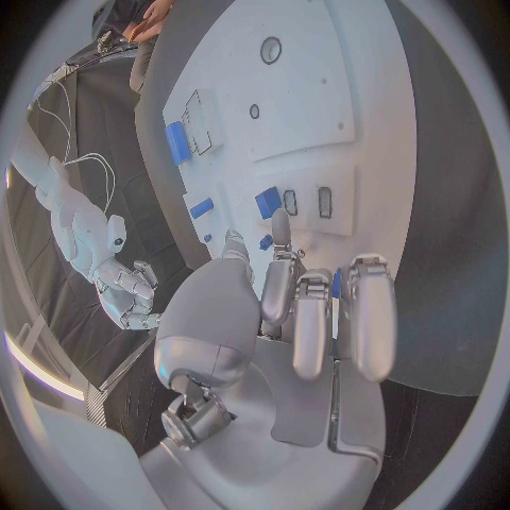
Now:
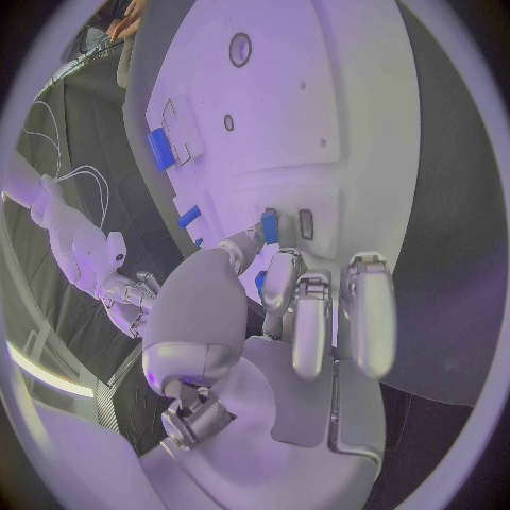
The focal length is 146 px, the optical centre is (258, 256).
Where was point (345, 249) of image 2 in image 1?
[360, 226]
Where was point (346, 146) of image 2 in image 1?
[359, 129]
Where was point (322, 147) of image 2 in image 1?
[339, 129]
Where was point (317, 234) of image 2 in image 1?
[335, 211]
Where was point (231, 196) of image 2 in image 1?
[248, 184]
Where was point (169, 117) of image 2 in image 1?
[192, 108]
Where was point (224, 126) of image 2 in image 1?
[249, 115]
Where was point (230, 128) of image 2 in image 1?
[255, 116]
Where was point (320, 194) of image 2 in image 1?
[337, 172]
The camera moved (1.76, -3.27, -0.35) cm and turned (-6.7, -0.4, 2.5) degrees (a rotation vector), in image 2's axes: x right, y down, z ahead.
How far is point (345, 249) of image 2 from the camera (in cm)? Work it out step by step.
Same point in image 1: (360, 226)
Lens distortion: too large to triangulate
Depth: about 11.0 cm
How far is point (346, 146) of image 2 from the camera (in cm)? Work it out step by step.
Same point in image 1: (359, 129)
Lens distortion: too large to triangulate
Depth: about 7.1 cm
